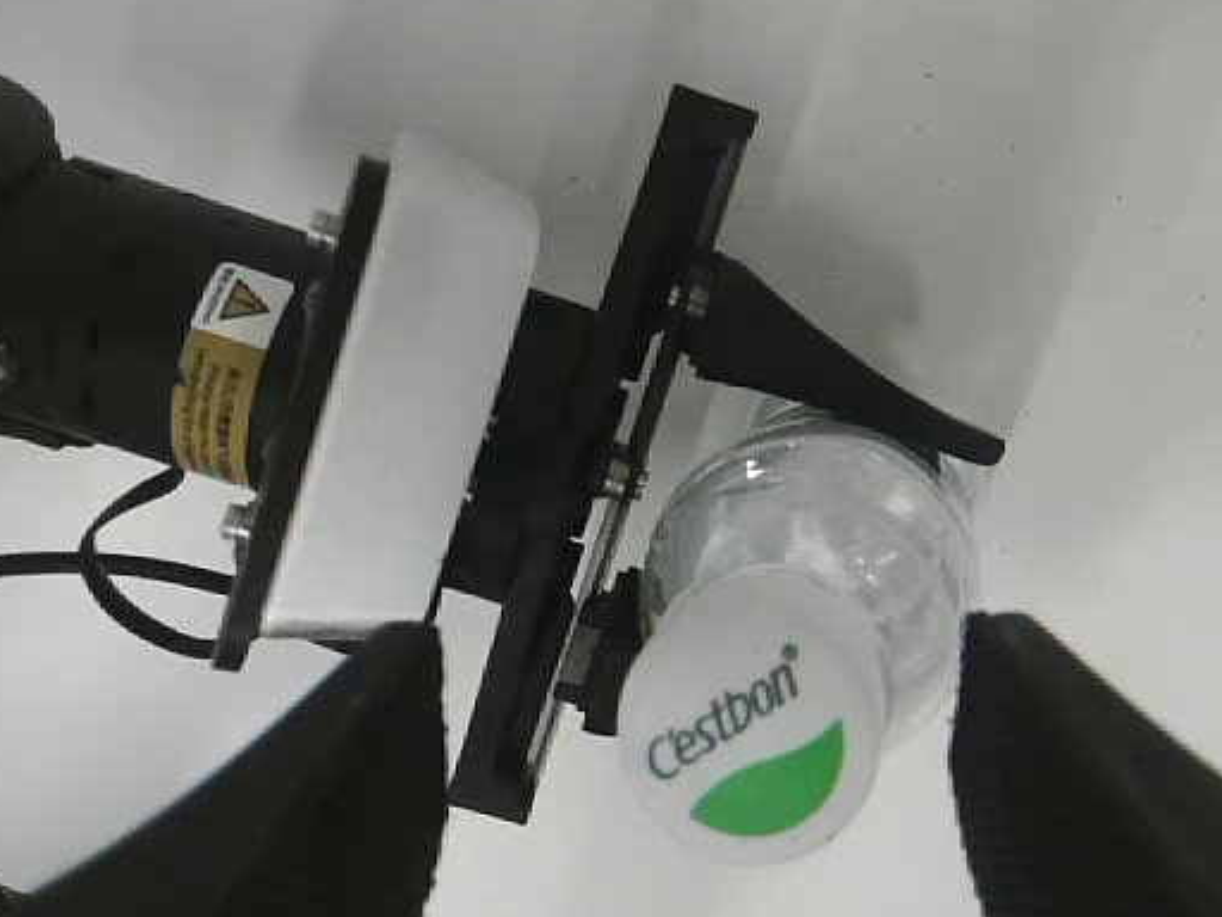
Question: Work out how far the bottle at pixel (807,595) is from the camera's viewpoint. I need it in centimeters.
Answer: 14.5 centimeters

Question: For the cap at pixel (753,710), is its width over 6 centimeters? Write 1 for yes and 0 for no.
Answer: 0

Question: What is the distance between the camera and the cap at pixel (753,710), in centimeters?
Answer: 13.7 centimeters

